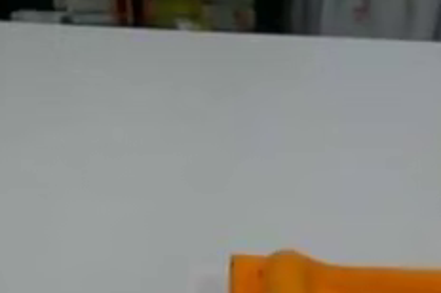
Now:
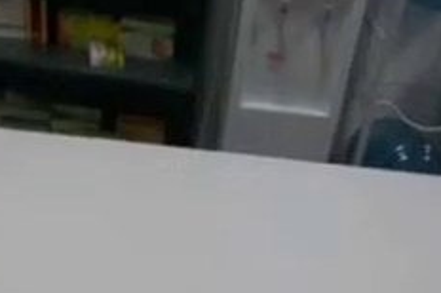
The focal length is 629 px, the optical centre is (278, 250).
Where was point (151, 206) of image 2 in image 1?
[327, 76]
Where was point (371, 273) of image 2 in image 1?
out of view
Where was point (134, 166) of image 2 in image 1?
[297, 51]
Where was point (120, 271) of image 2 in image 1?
[321, 120]
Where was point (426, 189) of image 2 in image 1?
out of view
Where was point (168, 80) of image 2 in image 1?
hidden
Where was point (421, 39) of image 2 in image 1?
out of view
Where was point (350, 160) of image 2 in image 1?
out of view
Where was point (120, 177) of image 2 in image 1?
[289, 58]
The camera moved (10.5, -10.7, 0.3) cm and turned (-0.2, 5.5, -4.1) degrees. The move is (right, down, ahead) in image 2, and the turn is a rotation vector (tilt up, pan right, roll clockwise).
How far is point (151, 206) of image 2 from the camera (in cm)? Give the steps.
In image 1: (327, 76)
Lens distortion: small
Corrected for the turn = (327, 76) rotated by (0.2, -5.5, 4.1) degrees = (279, 76)
Shift in y = 76 − 206 = -130 px
Pixels from centre = 76 − 250 = -174 px
Depth = (focal length × move down − pixels from centre × move ahead) / shift = (629 × (-10.7) − (-174) × 0.3) / (-130) = (-6730.3 − (-52.2)) / (-130) = -6678.1 / (-130) = 51.4 cm
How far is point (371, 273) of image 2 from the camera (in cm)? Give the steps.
In image 1: out of view, so can't triangulate
Depth by eye ≈ 49.5 cm
